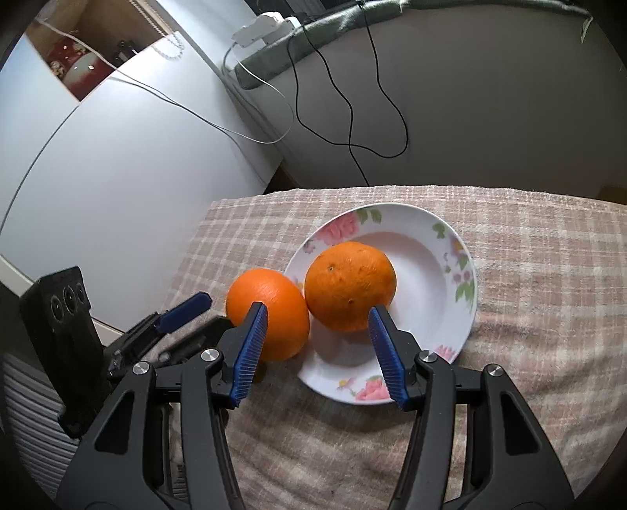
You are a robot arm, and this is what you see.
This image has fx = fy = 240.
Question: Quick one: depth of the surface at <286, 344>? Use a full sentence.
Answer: The camera sees the surface at <286, 344> at a depth of 0.159 meters.

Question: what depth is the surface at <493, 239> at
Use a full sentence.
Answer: Relative to the camera, the surface at <493, 239> sits at a depth of 0.183 meters.

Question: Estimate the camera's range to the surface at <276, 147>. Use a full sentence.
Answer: The surface at <276, 147> has a depth from the camera of 0.676 meters.

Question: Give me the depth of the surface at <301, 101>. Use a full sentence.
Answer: From the viewpoint of this photo, the surface at <301, 101> is 0.477 meters away.

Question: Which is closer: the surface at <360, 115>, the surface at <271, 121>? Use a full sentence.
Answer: Looking at the surface at <360, 115> and the surface at <271, 121>, the camera sits closer to the surface at <360, 115>.

